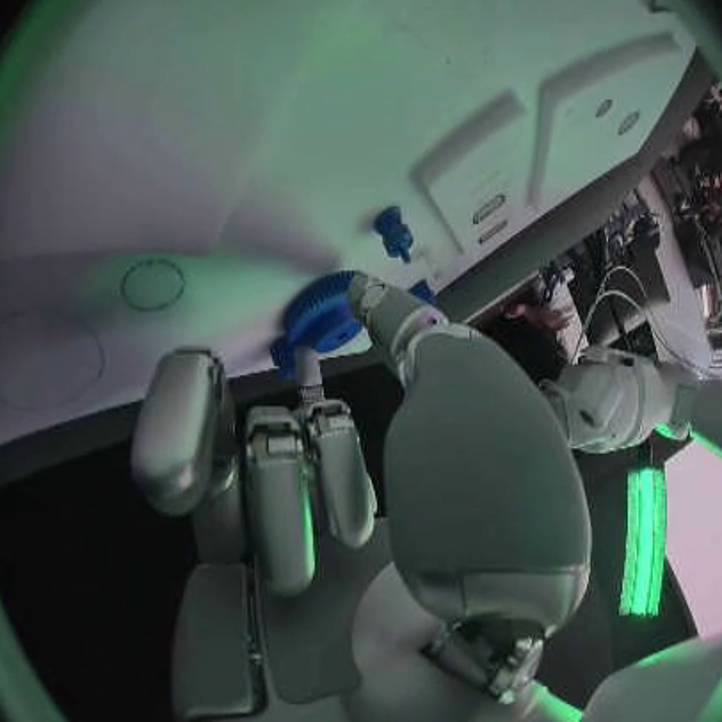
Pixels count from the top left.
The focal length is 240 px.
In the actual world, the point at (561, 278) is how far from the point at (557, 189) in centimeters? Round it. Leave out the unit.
120

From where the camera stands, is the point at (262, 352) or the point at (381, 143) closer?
point at (381, 143)

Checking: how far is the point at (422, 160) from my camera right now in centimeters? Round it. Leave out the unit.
8

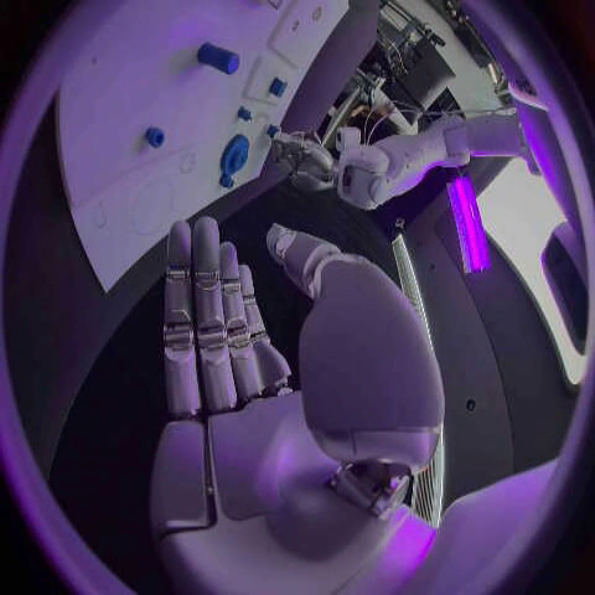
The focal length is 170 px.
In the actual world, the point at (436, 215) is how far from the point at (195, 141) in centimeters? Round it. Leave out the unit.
304

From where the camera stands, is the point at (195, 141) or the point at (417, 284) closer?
point at (195, 141)

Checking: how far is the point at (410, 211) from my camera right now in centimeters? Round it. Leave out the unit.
230

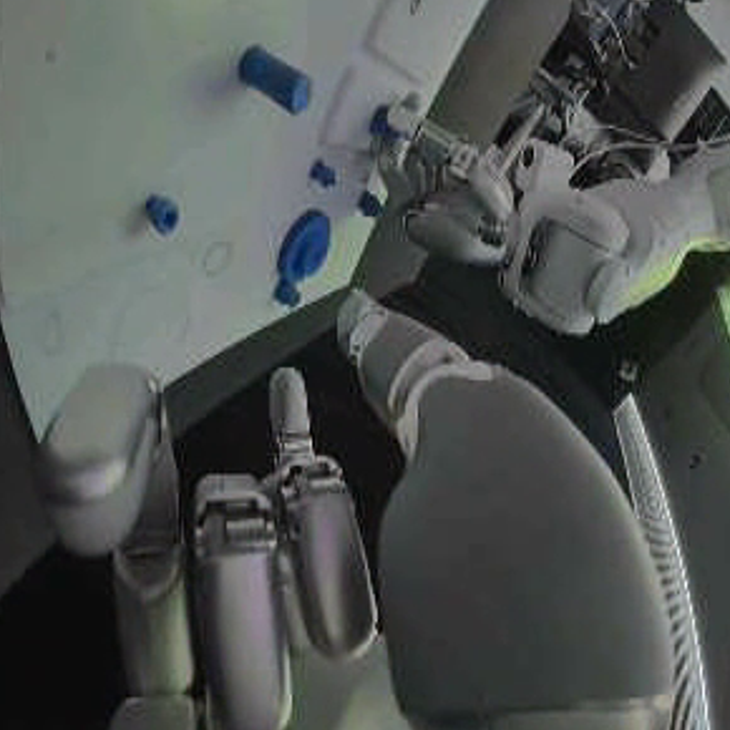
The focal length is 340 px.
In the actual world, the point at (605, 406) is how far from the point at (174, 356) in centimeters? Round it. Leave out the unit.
305

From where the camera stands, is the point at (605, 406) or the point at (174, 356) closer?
point at (174, 356)

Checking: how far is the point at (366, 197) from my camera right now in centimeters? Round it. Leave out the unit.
35

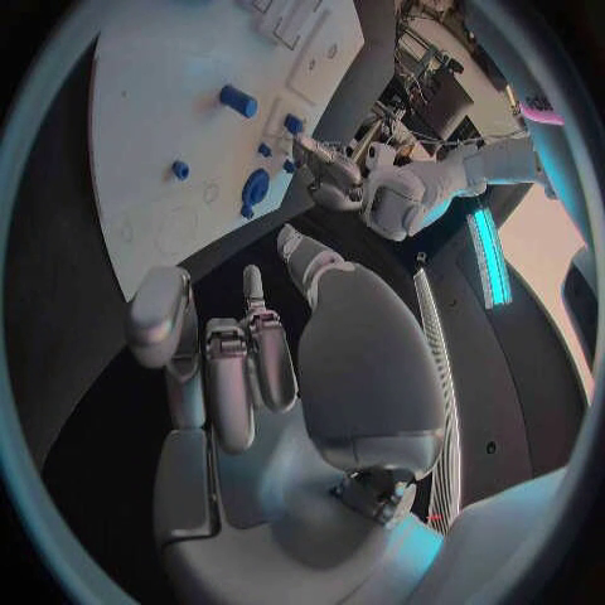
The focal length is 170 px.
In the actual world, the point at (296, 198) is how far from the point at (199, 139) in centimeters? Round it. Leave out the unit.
43

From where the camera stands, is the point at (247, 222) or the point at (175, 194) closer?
point at (175, 194)

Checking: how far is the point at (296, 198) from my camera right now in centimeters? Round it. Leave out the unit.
51

